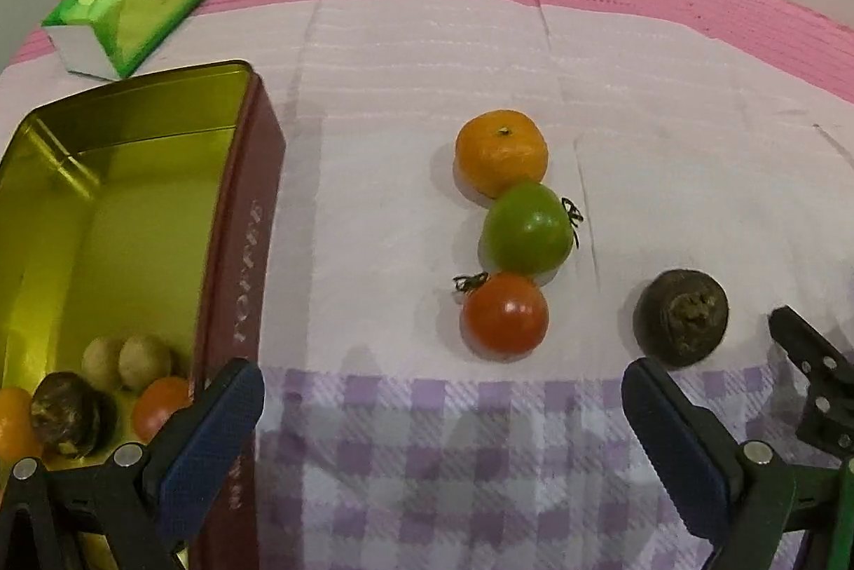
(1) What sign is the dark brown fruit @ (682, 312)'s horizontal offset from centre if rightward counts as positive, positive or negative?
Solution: positive
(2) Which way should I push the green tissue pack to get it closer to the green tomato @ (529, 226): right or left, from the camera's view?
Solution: right
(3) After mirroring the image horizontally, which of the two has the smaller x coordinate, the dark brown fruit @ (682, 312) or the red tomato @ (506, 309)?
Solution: the dark brown fruit
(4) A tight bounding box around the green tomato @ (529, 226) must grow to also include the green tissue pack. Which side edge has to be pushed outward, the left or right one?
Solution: left
